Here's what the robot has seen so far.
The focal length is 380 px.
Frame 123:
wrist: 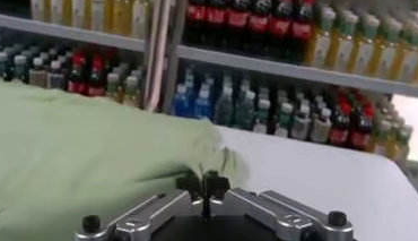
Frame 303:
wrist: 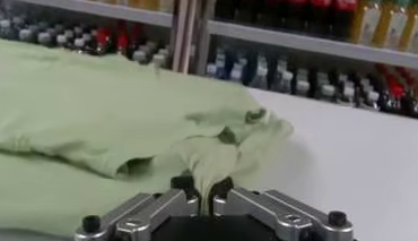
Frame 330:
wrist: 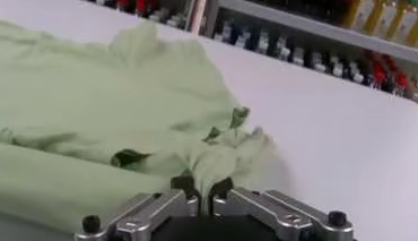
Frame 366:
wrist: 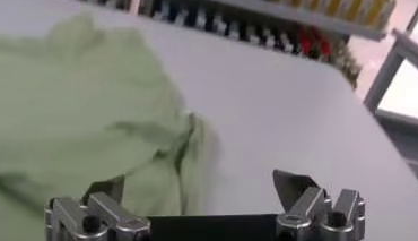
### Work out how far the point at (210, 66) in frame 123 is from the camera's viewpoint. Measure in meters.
The point at (210, 66) in frame 123 sits about 1.51 m away.

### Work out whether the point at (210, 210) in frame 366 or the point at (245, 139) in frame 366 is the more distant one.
I think the point at (245, 139) in frame 366.

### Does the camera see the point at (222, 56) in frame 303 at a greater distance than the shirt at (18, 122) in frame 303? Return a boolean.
true

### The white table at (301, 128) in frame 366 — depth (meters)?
Depth: 0.50 m.

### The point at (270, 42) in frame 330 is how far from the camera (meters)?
It's roughly 1.45 m from the lens.

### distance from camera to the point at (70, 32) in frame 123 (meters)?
1.25 m, roughly.

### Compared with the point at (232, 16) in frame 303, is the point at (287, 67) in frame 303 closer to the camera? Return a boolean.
false

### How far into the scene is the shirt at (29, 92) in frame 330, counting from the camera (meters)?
Estimated at 0.37 m.

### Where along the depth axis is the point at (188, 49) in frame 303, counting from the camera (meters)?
I'd say 1.11 m.

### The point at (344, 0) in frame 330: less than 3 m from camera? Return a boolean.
true

